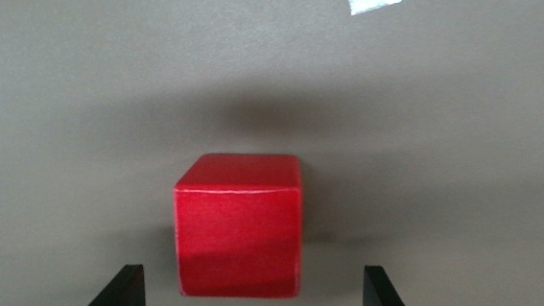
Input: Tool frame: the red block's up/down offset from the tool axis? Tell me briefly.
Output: Nudge it 0.041 m up.
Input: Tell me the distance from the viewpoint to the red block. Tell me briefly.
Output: I'd estimate 0.132 m.
